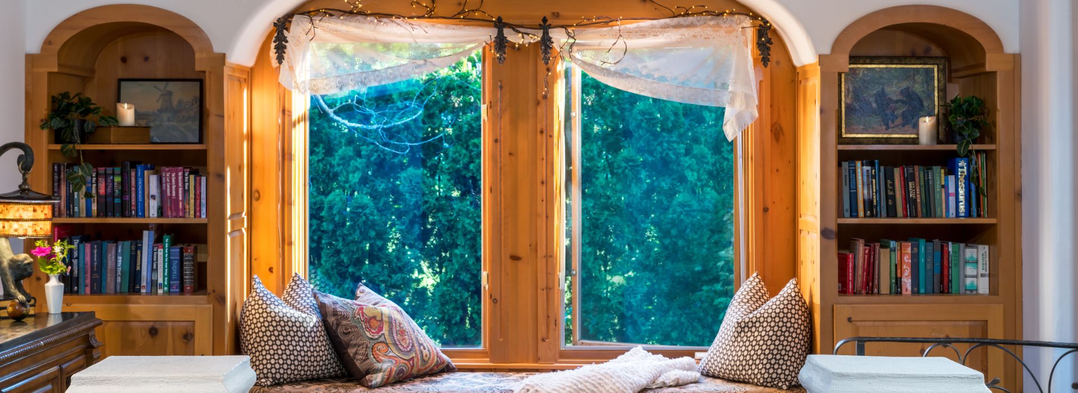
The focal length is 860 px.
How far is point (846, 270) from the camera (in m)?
3.73
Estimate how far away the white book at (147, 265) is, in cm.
364.7
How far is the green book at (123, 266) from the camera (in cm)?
365.2
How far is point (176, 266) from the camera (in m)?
3.65
